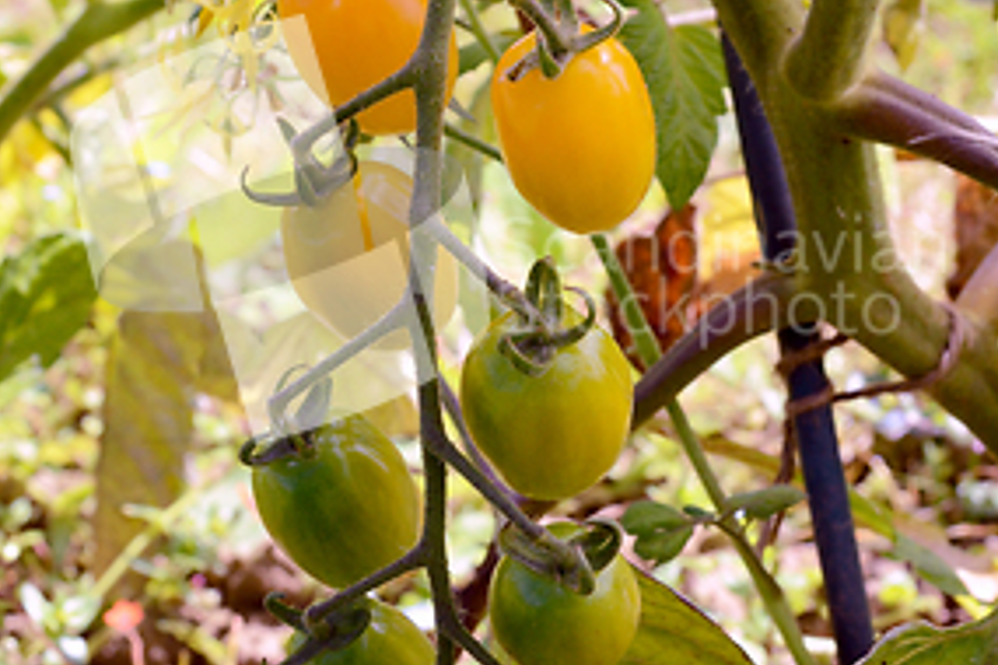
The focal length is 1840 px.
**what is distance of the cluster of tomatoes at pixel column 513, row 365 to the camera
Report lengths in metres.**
Around 0.270 m.

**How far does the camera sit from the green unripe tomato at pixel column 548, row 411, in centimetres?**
Around 26.7 cm.

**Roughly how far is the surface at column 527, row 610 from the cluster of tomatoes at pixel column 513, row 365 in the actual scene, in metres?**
Around 0.039 m.

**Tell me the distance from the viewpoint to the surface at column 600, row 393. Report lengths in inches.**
Around 10.7 in.

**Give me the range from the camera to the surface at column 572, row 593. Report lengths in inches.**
Around 10.9 in.

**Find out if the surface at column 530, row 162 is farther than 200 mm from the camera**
Yes.

